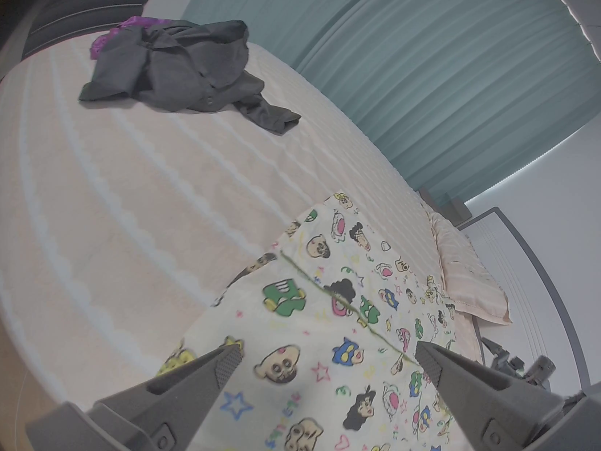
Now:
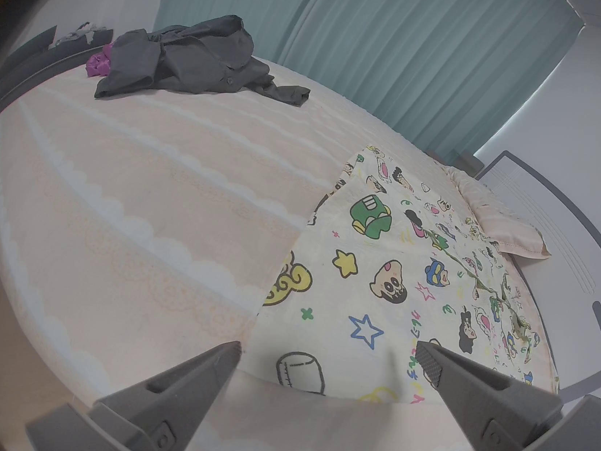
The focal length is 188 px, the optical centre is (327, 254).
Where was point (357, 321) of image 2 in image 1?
[230, 396]
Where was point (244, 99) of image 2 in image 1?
[220, 124]
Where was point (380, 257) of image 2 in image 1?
[276, 342]
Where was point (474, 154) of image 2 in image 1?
[465, 203]
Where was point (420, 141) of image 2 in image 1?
[415, 178]
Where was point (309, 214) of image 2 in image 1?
[220, 291]
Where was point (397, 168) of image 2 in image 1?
[358, 224]
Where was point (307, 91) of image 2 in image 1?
[295, 117]
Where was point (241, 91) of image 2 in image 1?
[223, 110]
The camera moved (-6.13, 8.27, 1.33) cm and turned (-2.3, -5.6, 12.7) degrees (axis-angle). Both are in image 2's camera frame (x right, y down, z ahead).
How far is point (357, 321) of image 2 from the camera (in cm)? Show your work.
In image 1: (230, 396)
Lens distortion: too large to triangulate
Depth ≈ 11.8 cm
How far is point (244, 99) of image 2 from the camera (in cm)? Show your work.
In image 1: (220, 124)
Lens distortion: too large to triangulate
Depth ≈ 26.0 cm
